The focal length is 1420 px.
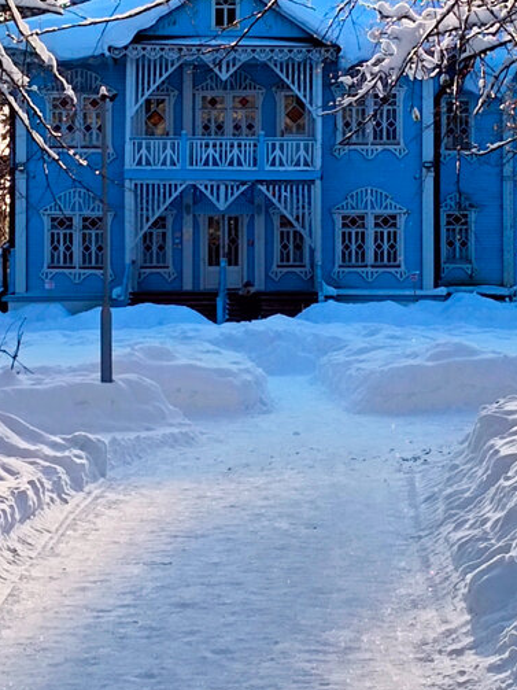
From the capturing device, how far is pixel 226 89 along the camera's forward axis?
3590 cm

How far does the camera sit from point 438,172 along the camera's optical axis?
36105 mm

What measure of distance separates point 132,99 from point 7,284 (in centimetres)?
562

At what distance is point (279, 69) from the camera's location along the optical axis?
34.5m

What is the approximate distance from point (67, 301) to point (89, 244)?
5.20ft

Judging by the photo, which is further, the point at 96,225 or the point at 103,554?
the point at 96,225

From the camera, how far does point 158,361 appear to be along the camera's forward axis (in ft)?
64.8

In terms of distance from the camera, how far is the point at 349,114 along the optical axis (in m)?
36.1

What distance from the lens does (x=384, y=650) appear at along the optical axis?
7.13m

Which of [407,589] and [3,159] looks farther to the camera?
[3,159]

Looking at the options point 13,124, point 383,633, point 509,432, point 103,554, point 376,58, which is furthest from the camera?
point 13,124

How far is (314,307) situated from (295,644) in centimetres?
2519

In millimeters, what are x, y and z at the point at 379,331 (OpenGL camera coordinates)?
(2308, 287, -27597)

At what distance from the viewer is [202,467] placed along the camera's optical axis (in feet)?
44.8

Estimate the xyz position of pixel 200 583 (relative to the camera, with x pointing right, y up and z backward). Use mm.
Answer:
(-342, -1374, -8478)

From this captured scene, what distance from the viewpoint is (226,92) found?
3590 cm

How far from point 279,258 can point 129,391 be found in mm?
19640

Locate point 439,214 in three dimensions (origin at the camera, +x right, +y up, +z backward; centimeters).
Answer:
(473, 342, -3728)

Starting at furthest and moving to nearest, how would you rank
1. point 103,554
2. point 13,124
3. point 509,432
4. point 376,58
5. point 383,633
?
point 13,124, point 376,58, point 509,432, point 103,554, point 383,633

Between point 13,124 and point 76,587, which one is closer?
point 76,587

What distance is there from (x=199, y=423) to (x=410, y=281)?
1894cm

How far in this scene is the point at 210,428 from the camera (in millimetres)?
16820

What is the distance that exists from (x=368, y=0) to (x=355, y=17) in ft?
53.3
